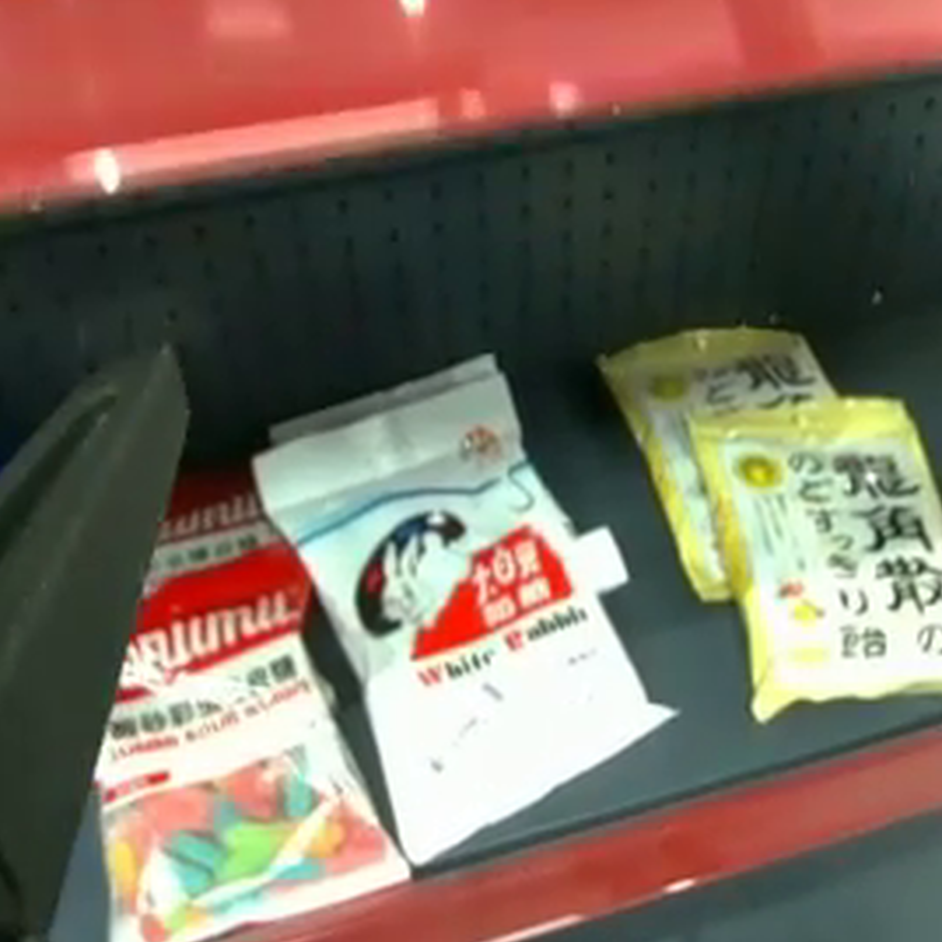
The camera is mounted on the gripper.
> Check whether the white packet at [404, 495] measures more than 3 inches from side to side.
Yes
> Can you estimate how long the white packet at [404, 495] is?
Approx. 8.4 inches
